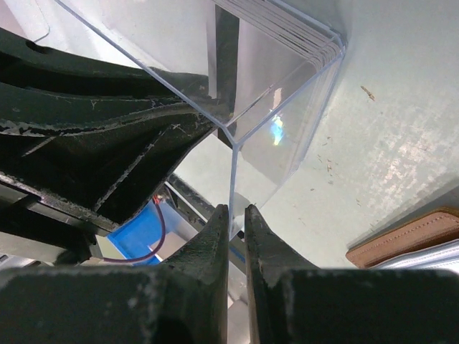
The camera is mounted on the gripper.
1. Sideways distance, fingertips to the brown cover seen at 446,225? I need it in cm. Use a full sentence.
The left-right offset of the brown cover seen at 446,225 with respect to the end effector is 8.7 cm right.
